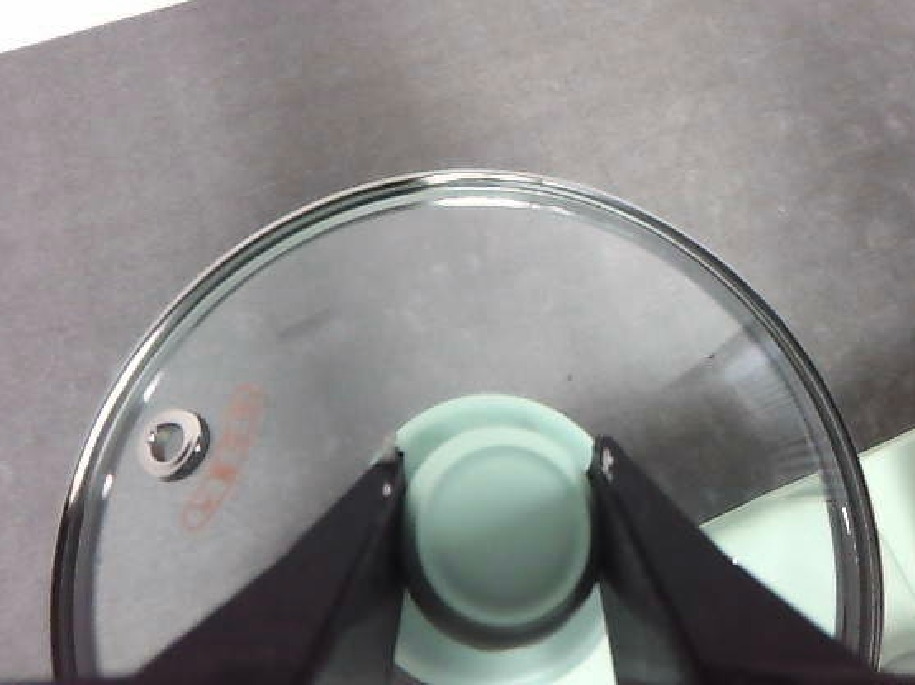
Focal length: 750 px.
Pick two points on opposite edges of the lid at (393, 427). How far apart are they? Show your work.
Physical size: about 14.8 cm
Opposite edges: (93, 427), (841, 427)
Size in the image = 841 - 93 = 748 px
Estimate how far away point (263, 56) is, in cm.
43.1
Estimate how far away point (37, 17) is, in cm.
42.1
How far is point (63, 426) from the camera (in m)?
0.355
